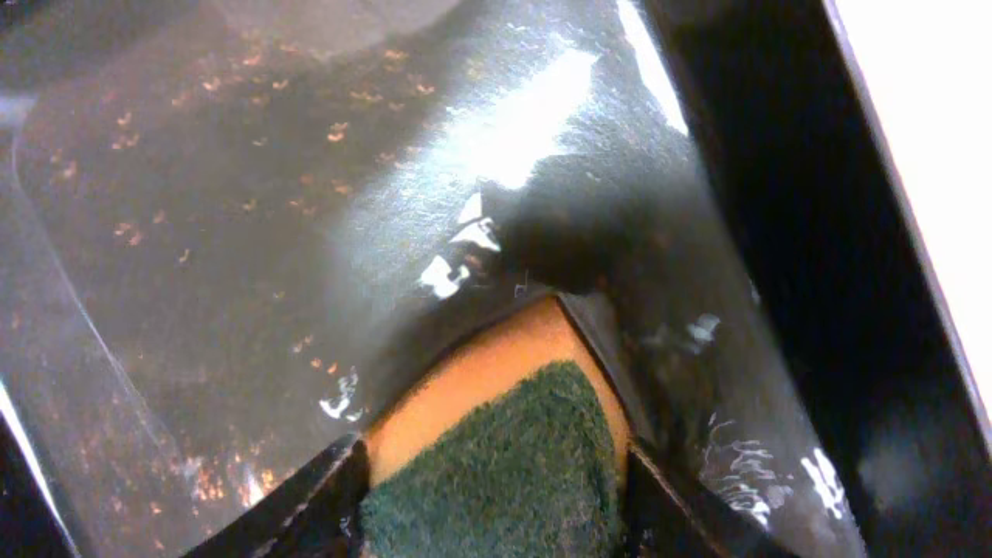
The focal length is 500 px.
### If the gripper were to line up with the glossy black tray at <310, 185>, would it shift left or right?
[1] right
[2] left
2

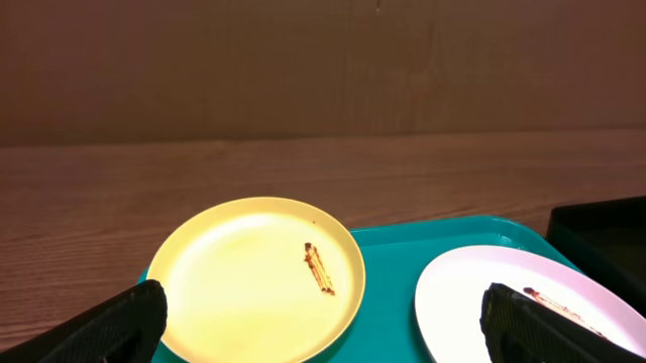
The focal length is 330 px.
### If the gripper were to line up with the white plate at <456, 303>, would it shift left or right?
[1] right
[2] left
1

